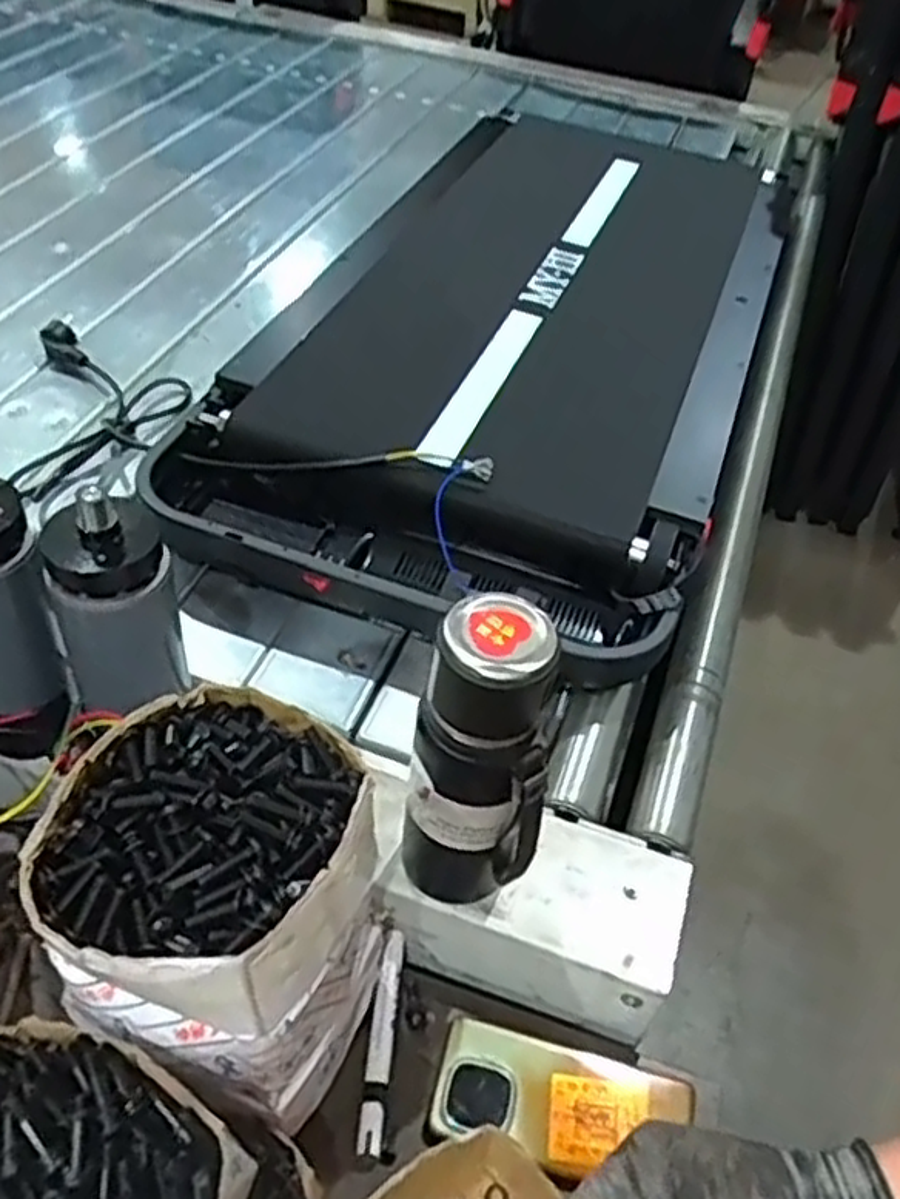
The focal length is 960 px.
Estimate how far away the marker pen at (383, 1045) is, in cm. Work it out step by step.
Opposite edges: (392, 928), (368, 1164)
Real span across the line of sight ≈ 15.8 cm
Apparent span = √((392 - 368)² + (1164 - 928)²) = 237 px
Depth = focal length × real span / apparent span = 960 × 15.8 / 237 = 64.0 cm
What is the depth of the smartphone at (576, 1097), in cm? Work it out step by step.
Opposite edges: (444, 1050), (691, 1122)
Real span across the line of sight ≈ 16.7 cm
Apparent span = √((691 - 444)² + (1122 - 1050)²) = 257 px
Depth = focal length × real span / apparent span = 960 × 16.7 / 257 = 62.4 cm
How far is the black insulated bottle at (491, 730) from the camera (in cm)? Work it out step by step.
Opposite edges: (499, 594), (464, 904)
Real span across the line of sight ≈ 18.4 cm
Apparent span = √((499 - 464)² + (904 - 594)²) = 312 px
Depth = focal length × real span / apparent span = 960 × 18.4 / 312 = 56.6 cm
